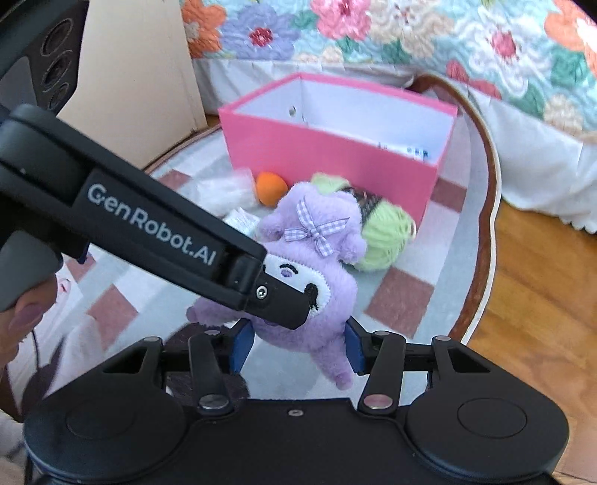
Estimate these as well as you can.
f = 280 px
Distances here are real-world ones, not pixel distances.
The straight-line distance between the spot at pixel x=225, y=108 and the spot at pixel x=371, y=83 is 9.1 in.
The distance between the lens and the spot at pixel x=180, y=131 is 19.5 in.
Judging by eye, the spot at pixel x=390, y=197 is 10.9 in from the camera.
